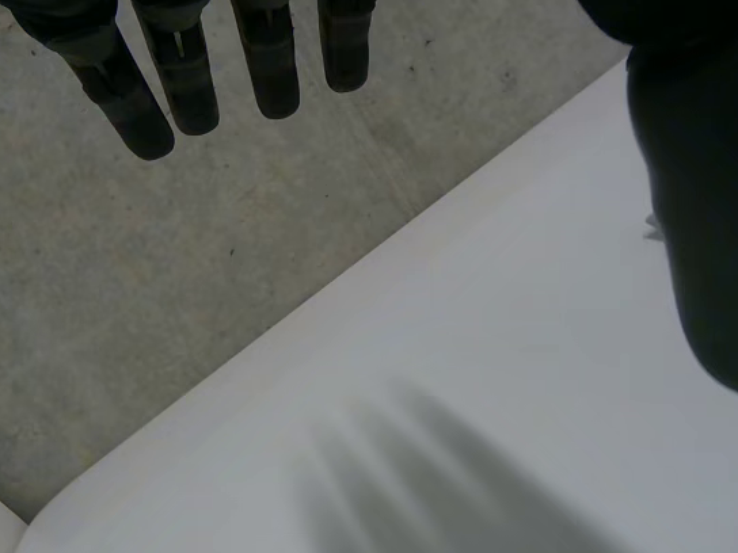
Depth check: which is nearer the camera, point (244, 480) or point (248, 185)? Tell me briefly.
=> Between point (244, 480) and point (248, 185), the one closer to the camera is point (244, 480).
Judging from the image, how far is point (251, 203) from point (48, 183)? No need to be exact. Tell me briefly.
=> Between point (251, 203) and point (48, 183), the distance is 21 cm.
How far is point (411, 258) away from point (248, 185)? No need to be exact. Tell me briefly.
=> The 3D distance between point (411, 258) and point (248, 185) comes to 21 cm.
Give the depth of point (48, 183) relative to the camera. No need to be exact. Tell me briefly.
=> Relative to the camera, point (48, 183) sits at a depth of 55 cm.
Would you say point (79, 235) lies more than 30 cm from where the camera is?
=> yes
